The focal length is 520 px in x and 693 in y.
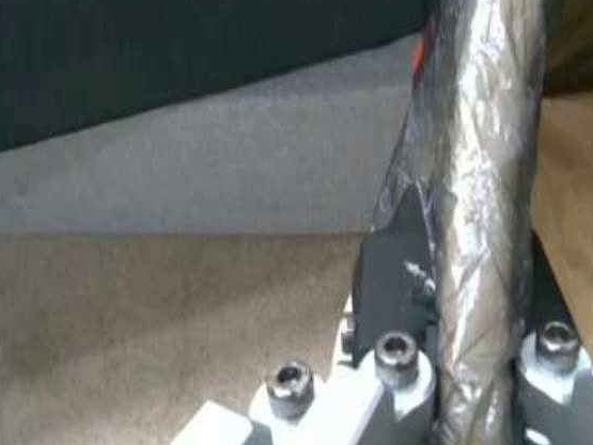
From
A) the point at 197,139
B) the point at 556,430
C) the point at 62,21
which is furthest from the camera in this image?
the point at 197,139

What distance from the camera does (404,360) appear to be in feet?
0.296

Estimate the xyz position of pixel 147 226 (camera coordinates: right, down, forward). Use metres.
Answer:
(-0.133, 0.003, 0.500)

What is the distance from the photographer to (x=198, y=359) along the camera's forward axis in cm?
46.0

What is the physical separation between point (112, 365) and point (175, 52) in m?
0.218

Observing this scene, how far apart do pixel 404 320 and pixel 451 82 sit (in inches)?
1.63

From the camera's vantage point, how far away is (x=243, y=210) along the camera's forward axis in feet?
1.557

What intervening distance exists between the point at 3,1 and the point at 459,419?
30.8 cm

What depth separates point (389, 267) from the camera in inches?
4.42

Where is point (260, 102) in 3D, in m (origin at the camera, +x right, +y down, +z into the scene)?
(-0.026, -0.068, 0.399)

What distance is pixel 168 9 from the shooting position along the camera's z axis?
33.5 centimetres

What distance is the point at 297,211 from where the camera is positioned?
0.471 m

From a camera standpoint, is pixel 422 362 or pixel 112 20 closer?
pixel 422 362

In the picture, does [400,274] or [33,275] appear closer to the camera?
[400,274]

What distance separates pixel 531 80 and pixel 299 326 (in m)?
0.372

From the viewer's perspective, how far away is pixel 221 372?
453mm

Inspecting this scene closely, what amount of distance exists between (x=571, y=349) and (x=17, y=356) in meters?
0.490

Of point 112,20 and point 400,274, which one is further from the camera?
point 112,20

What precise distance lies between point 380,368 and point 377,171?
1.147ft

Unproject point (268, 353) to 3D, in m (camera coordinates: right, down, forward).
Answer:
(-0.022, 0.085, 0.456)

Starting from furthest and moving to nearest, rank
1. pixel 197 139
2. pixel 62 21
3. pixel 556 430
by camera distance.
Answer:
pixel 197 139, pixel 62 21, pixel 556 430

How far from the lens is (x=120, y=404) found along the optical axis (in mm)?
451

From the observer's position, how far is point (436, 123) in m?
0.124
